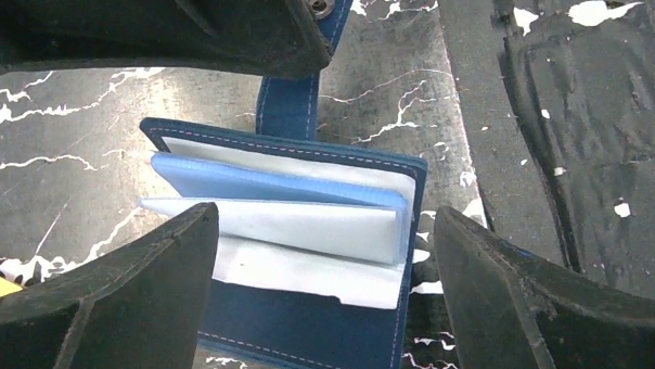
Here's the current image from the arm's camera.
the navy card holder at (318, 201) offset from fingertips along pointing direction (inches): 0.4
